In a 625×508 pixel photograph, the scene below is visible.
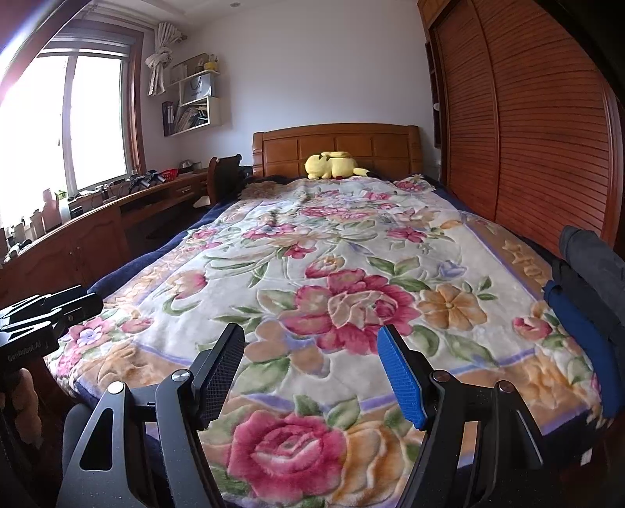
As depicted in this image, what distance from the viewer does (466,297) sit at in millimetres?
431

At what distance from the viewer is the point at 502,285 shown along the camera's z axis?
1.390 ft

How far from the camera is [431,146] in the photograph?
1693 mm

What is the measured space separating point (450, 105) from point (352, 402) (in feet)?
5.746

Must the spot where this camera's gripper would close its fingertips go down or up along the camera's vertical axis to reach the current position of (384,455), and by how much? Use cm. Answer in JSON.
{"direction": "down", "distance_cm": 16.9}

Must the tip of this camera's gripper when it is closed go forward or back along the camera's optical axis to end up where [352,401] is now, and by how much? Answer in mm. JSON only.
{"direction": "forward", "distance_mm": 139}

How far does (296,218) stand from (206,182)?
52.30 inches

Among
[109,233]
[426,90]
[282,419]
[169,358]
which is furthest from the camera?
[426,90]

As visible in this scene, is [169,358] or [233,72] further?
[233,72]

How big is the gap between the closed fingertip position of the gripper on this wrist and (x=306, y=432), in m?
0.190

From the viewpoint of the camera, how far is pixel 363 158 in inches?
69.08

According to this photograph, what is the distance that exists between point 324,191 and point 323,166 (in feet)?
0.851

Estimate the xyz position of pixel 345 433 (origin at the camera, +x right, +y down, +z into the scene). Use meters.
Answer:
(0.040, 0.193, 0.225)

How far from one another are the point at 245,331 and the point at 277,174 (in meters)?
1.718

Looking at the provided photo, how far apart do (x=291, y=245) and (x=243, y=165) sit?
161.6 centimetres

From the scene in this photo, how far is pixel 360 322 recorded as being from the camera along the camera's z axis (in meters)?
0.414

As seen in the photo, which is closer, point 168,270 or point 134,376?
point 134,376

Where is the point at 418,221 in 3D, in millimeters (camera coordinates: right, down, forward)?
(413, -167, 843)

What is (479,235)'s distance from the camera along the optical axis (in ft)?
1.954

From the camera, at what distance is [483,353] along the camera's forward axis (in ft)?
0.943

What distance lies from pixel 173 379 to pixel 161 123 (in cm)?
249.4

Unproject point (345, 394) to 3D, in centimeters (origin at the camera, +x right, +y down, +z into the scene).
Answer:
(4.6, 16.9, 28.2)

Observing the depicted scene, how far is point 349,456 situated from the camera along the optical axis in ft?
0.646

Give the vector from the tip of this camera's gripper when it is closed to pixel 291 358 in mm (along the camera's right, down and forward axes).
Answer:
(-29, 106, 223)

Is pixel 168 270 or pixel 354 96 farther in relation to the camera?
pixel 354 96

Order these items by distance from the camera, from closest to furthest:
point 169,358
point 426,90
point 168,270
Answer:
point 169,358 < point 168,270 < point 426,90

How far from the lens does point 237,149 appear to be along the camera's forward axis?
197.1 cm
